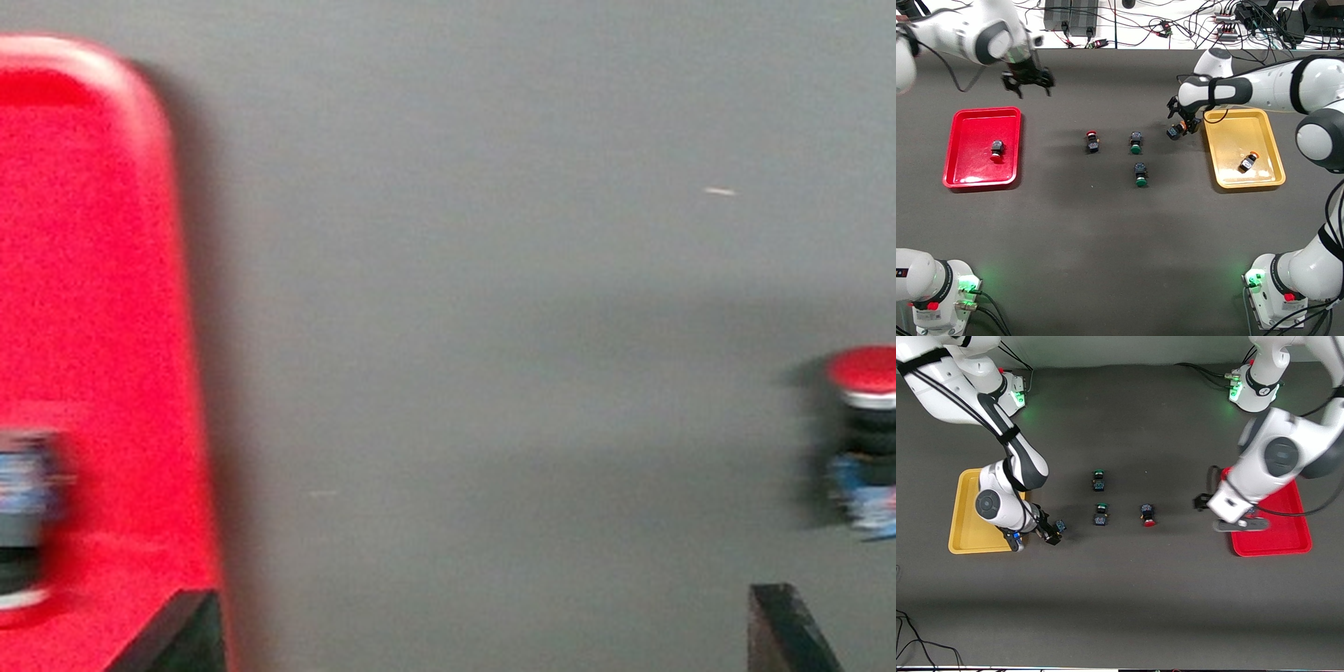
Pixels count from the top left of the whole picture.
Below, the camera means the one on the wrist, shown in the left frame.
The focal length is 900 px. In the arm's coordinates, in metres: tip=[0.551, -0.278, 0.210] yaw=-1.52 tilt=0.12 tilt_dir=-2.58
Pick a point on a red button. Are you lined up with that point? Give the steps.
Red button: at (3, 518)
Spot straight below the gripper: (492, 361)
Error right in the picture ≈ -0.189 m
Error up in the picture ≈ -0.047 m
Picture right, in the arm's axes = (cos(yaw), sin(yaw)) = (cos(-1.52), sin(-1.52)) = (0.051, -0.999)
Picture up, in the arm's axes = (-sin(yaw), cos(yaw)) = (0.999, 0.051)
Move = error right · picture right + error up · picture up = -0.189 · (0.051, -0.999) + (-0.047) · (0.999, 0.051) = (-0.057, 0.186) m
Goal = tip + move = (0.551, -0.278) + (-0.057, 0.186) = (0.494, -0.092) m
Distance to move = √((-0.057)² + 0.186²) = 0.195 m
Lined up (within 0.02 m)? 0.195 ≥ 0.02, so no
